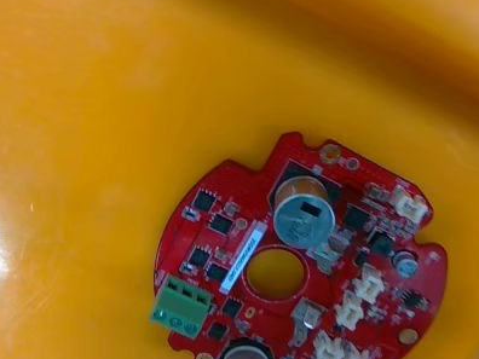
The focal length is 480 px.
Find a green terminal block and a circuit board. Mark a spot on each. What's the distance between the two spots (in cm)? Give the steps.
Green terminal block: at (182, 307), depth ~ 14.3 cm
Circuit board: at (365, 289), depth ~ 14.2 cm
Difference across the image ~ 5.5 cm
Depth difference = 14.3 - 14.2 = 0.1 cm
Straight-line distance = sqrt(difference across the image**2 + depth difference**2) = sqrt(5.5**2 + 0.1**2) = 5.5 cm
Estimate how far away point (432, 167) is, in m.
0.148
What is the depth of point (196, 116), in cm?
13.2
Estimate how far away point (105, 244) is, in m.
0.147
